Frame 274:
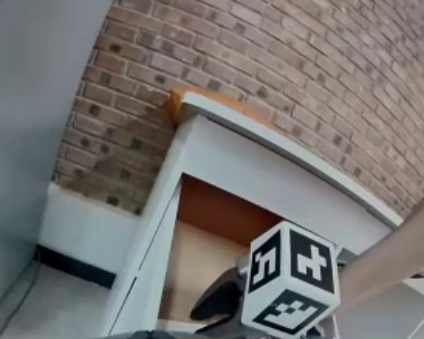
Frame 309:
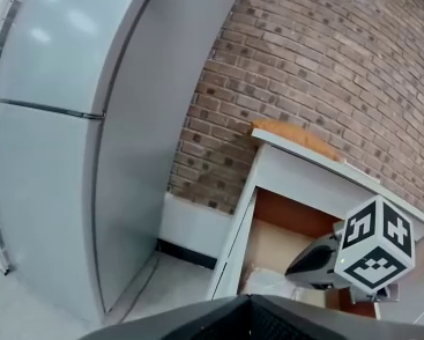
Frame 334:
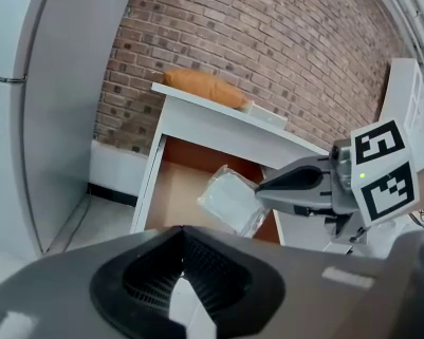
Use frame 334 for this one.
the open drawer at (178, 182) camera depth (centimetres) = 43.2
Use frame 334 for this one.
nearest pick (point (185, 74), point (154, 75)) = point (185, 74)
